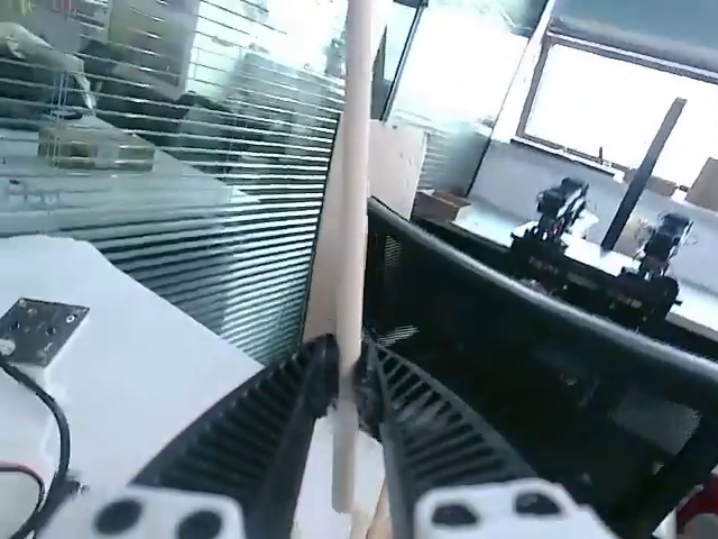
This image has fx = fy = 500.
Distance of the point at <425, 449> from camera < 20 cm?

Yes.

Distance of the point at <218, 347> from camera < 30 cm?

No.

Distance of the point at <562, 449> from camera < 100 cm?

Yes.

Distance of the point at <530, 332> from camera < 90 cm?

Yes.

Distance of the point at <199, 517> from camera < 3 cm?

No.

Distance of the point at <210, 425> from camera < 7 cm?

No.

